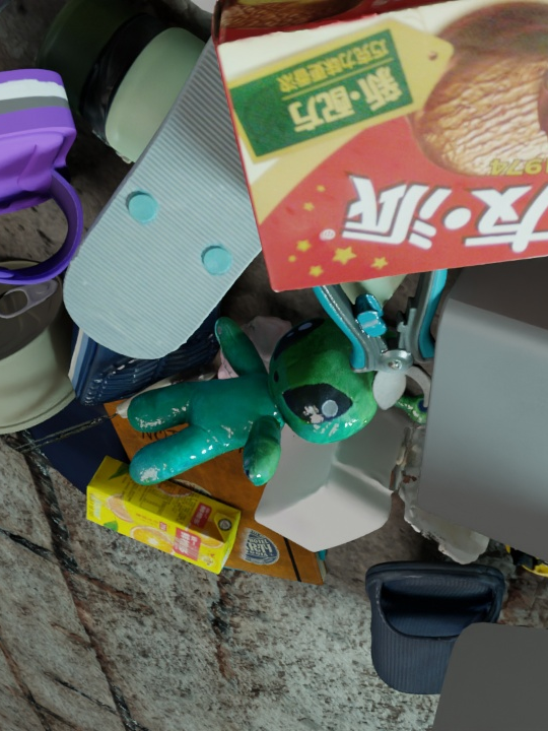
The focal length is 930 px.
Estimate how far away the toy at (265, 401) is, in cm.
58.7
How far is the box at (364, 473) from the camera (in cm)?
63.8
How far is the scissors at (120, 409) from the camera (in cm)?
68.7
